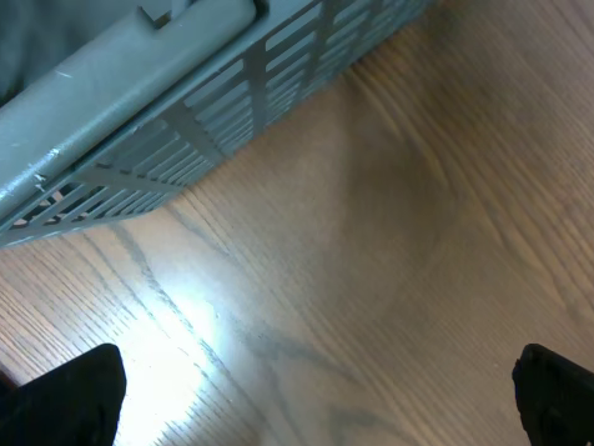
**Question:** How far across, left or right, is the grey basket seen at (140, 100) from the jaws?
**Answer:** Left: 3.5 centimetres.

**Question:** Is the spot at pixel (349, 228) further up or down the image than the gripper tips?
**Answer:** Up.

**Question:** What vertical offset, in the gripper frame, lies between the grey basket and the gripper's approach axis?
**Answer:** Up: 5.9 centimetres.

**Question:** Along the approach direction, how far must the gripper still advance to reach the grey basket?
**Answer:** 1.5 centimetres.

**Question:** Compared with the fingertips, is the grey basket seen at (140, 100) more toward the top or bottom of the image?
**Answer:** Top.

